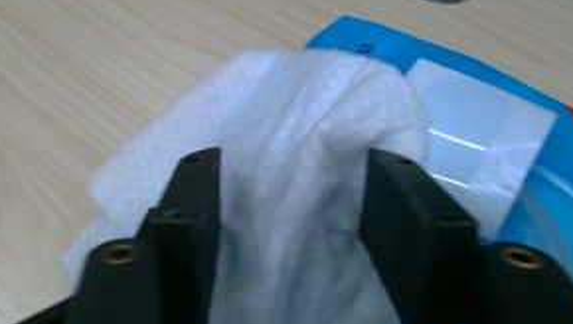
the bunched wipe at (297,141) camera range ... 9.9 centimeters.
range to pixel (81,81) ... 21.0 centimeters.
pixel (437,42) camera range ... 25.1 centimeters.
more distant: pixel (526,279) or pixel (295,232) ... Pixel (295,232).
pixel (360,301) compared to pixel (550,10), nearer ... Pixel (360,301).
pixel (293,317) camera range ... 9.5 centimeters.
